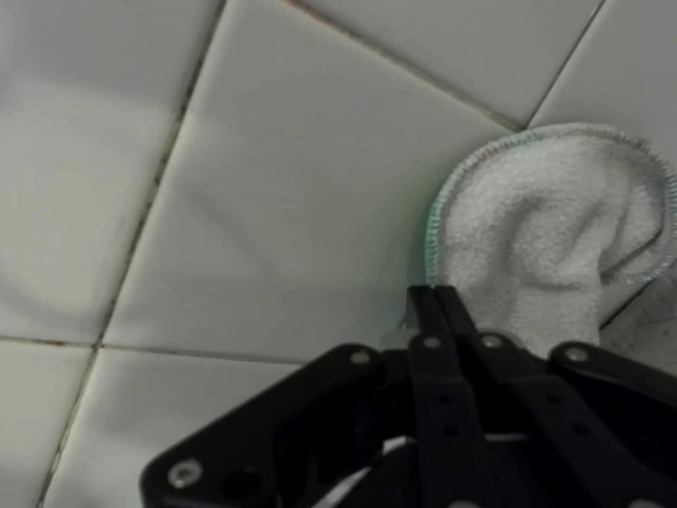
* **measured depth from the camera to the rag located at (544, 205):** 0.181m
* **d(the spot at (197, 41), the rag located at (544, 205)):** 0.124m
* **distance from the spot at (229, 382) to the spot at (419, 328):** 0.084m
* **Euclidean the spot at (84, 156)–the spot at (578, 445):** 0.124m
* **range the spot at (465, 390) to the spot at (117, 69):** 0.105m
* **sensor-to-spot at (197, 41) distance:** 0.125m
